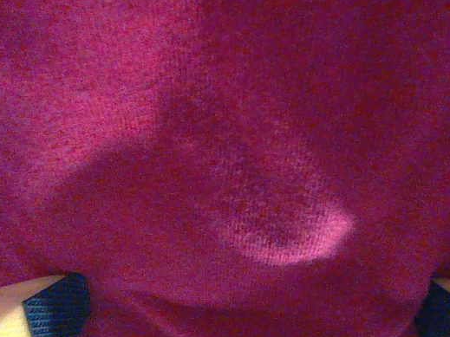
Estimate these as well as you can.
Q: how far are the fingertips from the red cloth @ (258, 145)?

About 1.5 inches

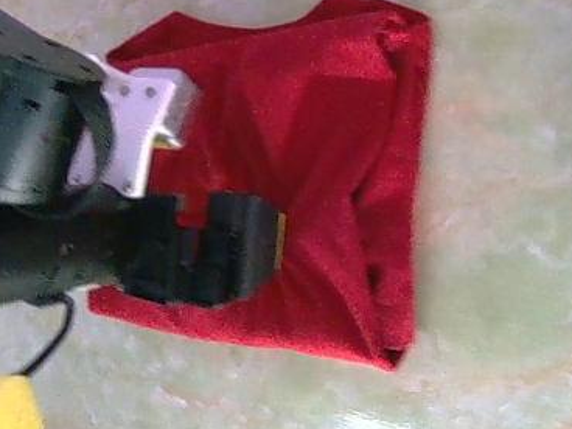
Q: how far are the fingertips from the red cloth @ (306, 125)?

About 11.3 inches

